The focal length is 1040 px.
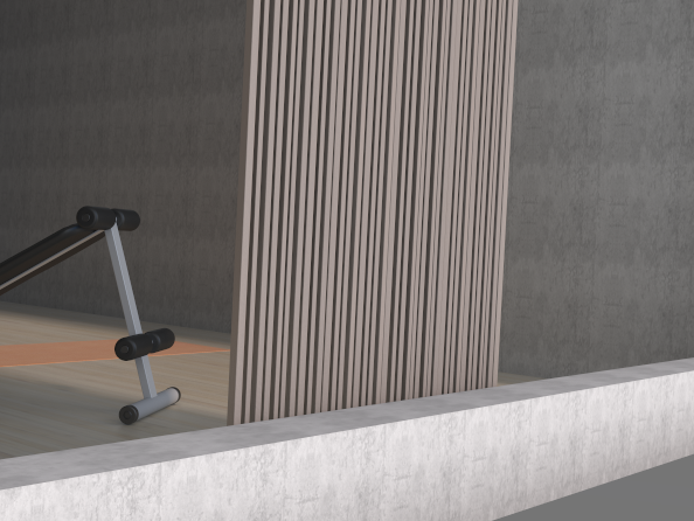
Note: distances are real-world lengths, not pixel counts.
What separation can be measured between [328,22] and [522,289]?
3278 millimetres

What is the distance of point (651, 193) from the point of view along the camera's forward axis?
507 centimetres

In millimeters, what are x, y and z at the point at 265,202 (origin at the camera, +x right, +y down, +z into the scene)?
(-183, -130, 2335)

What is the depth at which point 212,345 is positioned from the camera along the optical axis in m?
6.17

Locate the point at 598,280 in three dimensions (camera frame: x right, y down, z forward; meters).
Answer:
(1.26, 0.10, 5.24)

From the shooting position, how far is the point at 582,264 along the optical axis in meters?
5.29

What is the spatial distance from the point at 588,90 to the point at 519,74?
0.42 meters

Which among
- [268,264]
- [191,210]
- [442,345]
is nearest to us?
[268,264]

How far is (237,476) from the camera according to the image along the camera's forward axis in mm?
2014

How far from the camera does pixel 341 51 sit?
251 cm

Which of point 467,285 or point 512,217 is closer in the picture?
point 467,285

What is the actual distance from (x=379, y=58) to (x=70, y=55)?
603 centimetres

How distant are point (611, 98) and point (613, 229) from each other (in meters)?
0.65

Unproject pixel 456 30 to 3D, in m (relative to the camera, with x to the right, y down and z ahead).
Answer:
(0.30, -0.64, 2.88)

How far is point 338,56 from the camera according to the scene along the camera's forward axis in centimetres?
251

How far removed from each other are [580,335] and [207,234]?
2.84 metres

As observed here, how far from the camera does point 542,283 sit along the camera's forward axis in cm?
543

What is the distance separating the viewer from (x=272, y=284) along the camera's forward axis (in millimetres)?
2364

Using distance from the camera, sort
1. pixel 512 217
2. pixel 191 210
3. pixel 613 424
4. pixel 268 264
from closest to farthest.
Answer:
pixel 268 264, pixel 613 424, pixel 512 217, pixel 191 210

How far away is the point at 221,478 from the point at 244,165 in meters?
0.70

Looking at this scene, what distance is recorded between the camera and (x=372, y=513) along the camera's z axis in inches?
92.7

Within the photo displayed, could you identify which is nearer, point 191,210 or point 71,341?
point 71,341

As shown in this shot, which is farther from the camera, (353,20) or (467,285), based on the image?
(467,285)
